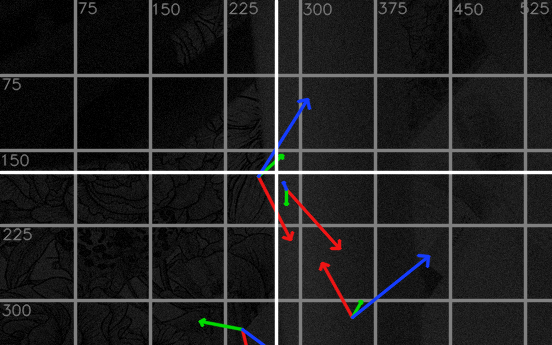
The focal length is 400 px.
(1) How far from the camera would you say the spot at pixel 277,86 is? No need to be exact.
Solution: 64 mm
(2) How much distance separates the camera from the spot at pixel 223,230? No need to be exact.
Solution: 646 mm
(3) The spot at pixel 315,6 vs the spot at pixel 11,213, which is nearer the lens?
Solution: the spot at pixel 315,6
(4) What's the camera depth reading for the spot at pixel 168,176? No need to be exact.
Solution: 588 mm
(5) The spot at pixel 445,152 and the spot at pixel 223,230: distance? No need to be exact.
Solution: 354 mm
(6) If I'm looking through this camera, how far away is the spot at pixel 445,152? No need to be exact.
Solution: 494 mm
